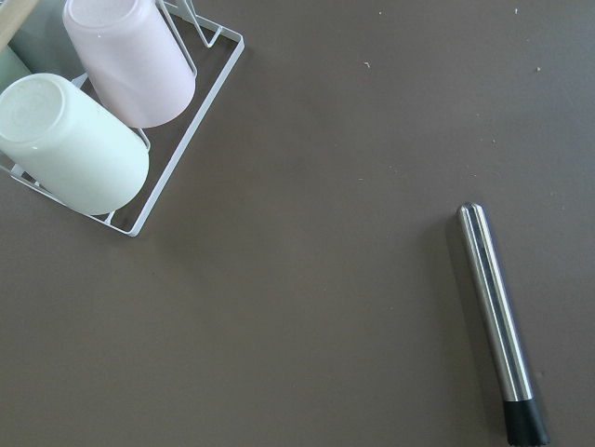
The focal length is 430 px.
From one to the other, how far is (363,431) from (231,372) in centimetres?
12.2

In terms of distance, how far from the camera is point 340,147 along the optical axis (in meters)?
0.424

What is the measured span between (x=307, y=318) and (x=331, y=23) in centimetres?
30.5

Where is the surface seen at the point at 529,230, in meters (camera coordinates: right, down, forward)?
(0.217, 0.004, 0.405)

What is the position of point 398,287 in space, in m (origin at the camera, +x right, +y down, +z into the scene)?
(0.091, 0.056, 0.393)

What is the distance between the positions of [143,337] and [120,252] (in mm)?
81

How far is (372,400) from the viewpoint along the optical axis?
370mm

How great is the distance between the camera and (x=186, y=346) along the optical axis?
1.247ft

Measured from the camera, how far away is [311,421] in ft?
1.202

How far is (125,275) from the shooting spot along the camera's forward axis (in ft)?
1.294

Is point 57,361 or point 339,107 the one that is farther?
point 339,107

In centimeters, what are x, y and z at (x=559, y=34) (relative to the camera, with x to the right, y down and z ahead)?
(27.6, -20.2, 45.4)

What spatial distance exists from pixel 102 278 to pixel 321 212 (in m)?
0.209

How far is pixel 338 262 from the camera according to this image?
0.398 metres

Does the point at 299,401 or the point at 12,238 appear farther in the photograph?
the point at 12,238

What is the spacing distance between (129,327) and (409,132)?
32.0 centimetres

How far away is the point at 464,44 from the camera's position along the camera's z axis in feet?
1.480

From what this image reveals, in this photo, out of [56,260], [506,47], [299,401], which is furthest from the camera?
[506,47]

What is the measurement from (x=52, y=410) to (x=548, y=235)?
470mm

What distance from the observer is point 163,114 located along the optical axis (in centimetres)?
32.4

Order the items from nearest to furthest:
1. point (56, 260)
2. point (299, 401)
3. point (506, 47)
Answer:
point (299, 401)
point (56, 260)
point (506, 47)

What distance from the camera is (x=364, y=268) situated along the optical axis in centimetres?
39.7

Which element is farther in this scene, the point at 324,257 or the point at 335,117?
the point at 335,117
